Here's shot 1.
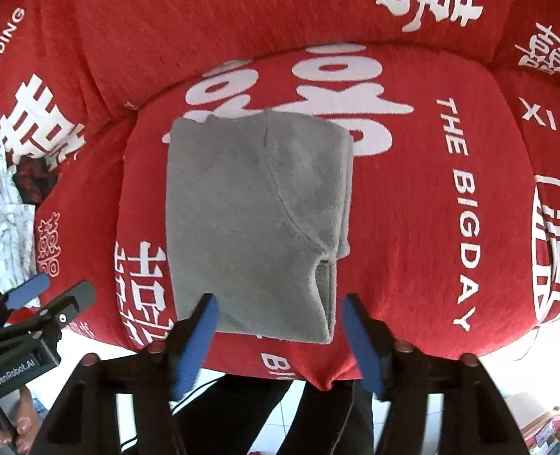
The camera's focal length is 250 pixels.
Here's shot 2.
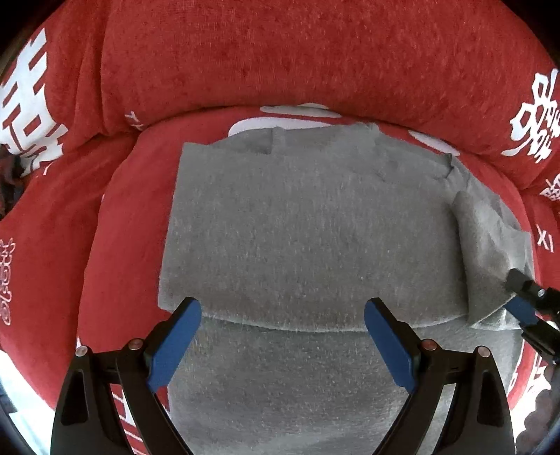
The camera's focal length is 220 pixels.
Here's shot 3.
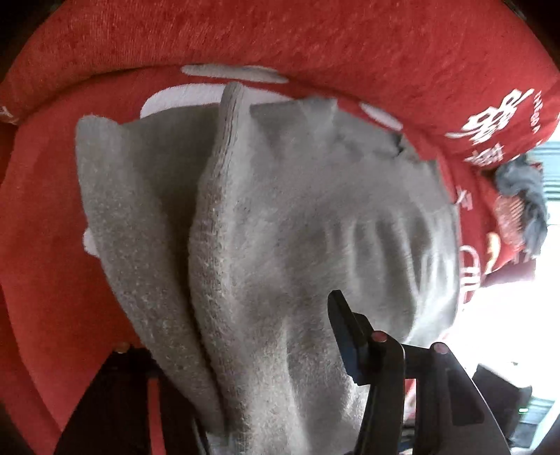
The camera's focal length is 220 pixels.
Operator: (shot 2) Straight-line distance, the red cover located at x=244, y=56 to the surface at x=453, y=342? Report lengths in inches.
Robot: They're about 12.5 in apart.
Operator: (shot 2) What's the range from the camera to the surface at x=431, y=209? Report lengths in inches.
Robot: I'd estimate 7.0 in.
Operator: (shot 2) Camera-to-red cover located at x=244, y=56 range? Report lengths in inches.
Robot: That's 5.5 in.
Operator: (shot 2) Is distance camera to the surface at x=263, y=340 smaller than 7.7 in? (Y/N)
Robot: Y
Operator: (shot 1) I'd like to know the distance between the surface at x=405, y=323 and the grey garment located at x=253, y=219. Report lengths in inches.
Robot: approx 8.6 in
